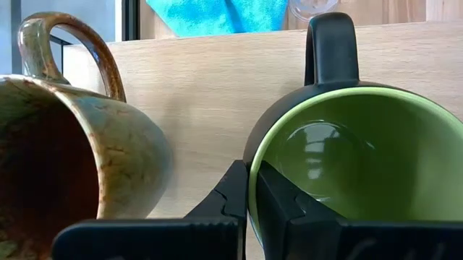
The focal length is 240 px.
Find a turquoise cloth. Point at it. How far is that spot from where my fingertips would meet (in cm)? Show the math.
Where the fingertips would meet: at (254, 173), depth ≈ 11.0 cm
Turquoise cloth: at (193, 17), depth ≈ 32.2 cm
Forward = object depth - fingertip depth = 32.2 - 11.0 = 21.2 cm
Right of the fingertips ≈ -6.5 cm
Down from the fingertips ≈ -17.7 cm
Distance = sqrt(forward^2 + right^2 + down^2) = sqrt(21.2^2 + (-6.5)^2 + (-17.7)^2) = 28.4 cm
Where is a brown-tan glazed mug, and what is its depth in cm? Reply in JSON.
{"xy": [85, 154], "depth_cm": 18.5}
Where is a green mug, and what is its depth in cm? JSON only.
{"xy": [356, 137], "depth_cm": 14.0}
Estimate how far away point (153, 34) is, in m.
0.348
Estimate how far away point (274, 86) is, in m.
0.193
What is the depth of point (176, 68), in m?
0.211
